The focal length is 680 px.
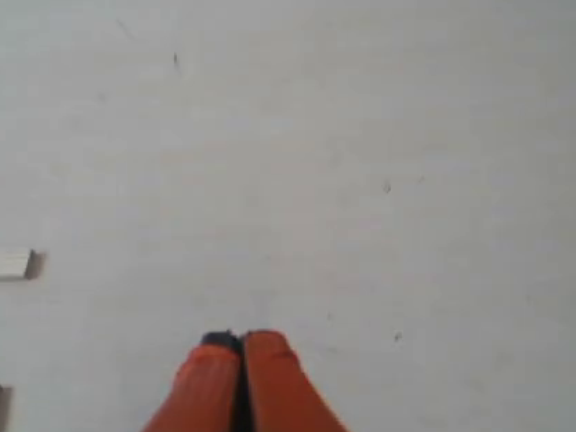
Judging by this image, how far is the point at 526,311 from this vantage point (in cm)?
33.6

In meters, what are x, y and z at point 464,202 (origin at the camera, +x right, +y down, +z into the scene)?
(0.095, -0.008, 0.373)

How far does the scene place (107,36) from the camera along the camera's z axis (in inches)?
18.98

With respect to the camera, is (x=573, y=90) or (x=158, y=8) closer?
(x=573, y=90)

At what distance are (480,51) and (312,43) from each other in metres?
0.10

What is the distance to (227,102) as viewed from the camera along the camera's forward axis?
0.43m

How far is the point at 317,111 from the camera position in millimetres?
420

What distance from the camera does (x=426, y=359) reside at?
0.33 m

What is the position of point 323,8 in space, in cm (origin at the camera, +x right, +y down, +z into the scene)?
(2.5, -14.3, 47.0)

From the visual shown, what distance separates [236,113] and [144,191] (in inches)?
3.03

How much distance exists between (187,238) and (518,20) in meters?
0.25

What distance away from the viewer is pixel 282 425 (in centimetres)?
8.6

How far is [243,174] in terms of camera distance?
0.40m

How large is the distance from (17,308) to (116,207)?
0.08 m

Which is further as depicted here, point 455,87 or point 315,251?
point 455,87

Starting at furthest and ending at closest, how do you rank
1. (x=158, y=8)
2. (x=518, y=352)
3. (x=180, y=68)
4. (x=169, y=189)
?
(x=158, y=8) → (x=180, y=68) → (x=169, y=189) → (x=518, y=352)

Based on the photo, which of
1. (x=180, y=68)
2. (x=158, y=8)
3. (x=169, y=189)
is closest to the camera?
(x=169, y=189)

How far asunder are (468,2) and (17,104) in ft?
1.02

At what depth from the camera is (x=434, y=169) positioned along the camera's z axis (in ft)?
1.27

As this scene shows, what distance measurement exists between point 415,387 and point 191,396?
24.8 cm

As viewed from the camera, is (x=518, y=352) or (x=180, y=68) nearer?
(x=518, y=352)

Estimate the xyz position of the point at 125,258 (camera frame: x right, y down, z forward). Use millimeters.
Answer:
(-92, 24, 378)

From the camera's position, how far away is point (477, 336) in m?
0.33
